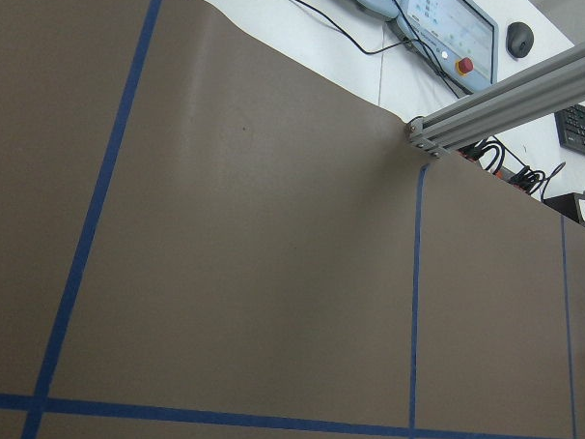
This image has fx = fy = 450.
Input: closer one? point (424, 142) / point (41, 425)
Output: Between point (424, 142) and point (41, 425), the one closer to the camera is point (41, 425).
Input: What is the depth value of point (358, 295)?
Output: The z-distance from the camera to point (358, 295) is 52.2 centimetres.
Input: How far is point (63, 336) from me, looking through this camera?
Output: The camera sees point (63, 336) at a depth of 34.2 centimetres.
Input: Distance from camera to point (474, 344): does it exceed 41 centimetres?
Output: yep
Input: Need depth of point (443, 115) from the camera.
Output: From the lens, point (443, 115) is about 58.8 centimetres away.
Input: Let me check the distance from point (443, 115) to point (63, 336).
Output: Between point (443, 115) and point (63, 336), the distance is 50.0 centimetres.
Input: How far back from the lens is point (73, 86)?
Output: The scene depth at point (73, 86) is 38.5 centimetres.
